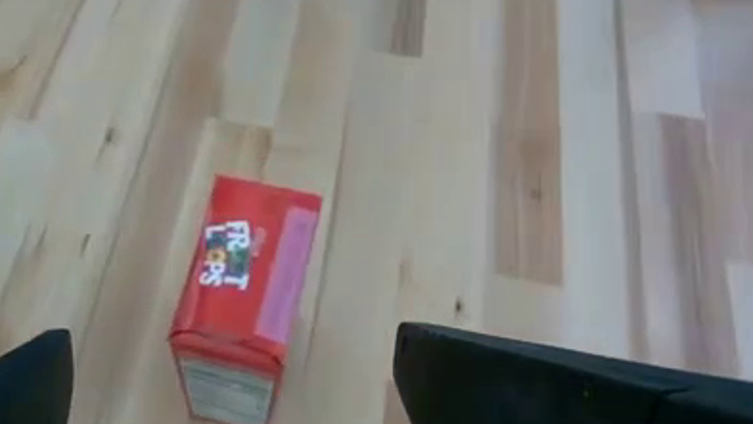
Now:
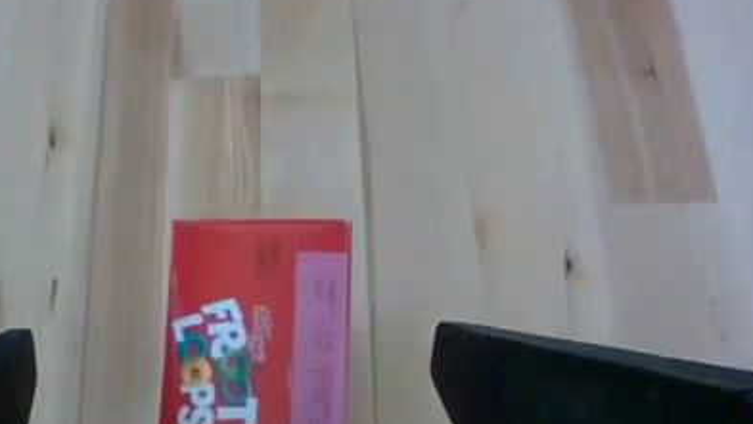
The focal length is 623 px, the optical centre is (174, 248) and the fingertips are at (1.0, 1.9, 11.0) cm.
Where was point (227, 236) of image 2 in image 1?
[249, 189]
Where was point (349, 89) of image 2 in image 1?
[334, 154]
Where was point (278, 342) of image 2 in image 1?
[268, 249]
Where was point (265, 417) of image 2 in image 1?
[251, 285]
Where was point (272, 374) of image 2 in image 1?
[261, 264]
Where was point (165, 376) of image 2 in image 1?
[196, 255]
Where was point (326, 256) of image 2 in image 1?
[306, 211]
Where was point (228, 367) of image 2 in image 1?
[236, 256]
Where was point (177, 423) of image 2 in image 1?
[198, 279]
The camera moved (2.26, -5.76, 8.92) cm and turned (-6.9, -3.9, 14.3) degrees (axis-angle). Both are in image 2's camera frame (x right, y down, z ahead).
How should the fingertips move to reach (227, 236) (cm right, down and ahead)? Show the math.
In image 1: (249, 189)
Lens distortion: small
With the camera's turn undone = (249, 189) rotated by (6.9, 3.9, -14.3) degrees = (267, 89)
Disparity in y = 89 - 236 = -147 px
Pixels from centre = 89 - 248 = -159 px
Depth = (focal length · move down - pixels from centre · move ahead) / disparity = (623 · (-5.76) - (-159) · 8.92) / (-147) = (-3588.48 - (-1418.28)) / (-147) = -2170.2 / (-147) = 14.8 cm
Right of the camera = (x - centre x) · depth / focal length = (227 - 174) · 14.8 / 623 = 1.3 cm
Down from the camera = (y - centre y) · depth / focal length = (236 - 248) · 14.8 / 623 = -0.3 cm
Offset = (right, down, depth) - fingertips = (1.3, -0.3, 14.8) - (1.0, 1.9, 11.0) = (0.3, -2.2, 3.8) cm
Between the fingers? no
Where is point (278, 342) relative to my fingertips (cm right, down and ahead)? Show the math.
In image 1: (268, 249)
Lens distortion: small
With the camera's turn undone = (268, 249) rotated by (6.9, 3.9, -14.3) degrees = (300, 145)
Disparity in y = 145 - 342 = -197 px
Pixels from centre = 145 - 248 = -103 px
Depth = (focal length · move down - pixels from centre · move ahead) / disparity = (623 · (-5.76) - (-103) · 8.92) / (-197) = (-3588.48 - (-918.76)) / (-197) = -2669.72 / (-197) = 13.6 cm
Right of the camera = (x - centre x) · depth / focal length = (278 - 174) · 13.6 / 623 = 2.3 cm
Down from the camera = (y - centre y) · depth / focal length = (342 - 248) · 13.6 / 623 = 2.1 cm
Offset = (right, down, depth) - fingertips = (2.3, 2.1, 13.6) - (1.0, 1.9, 11.0) = (1.3, 0.2, 2.6) cm
Between the fingers? no
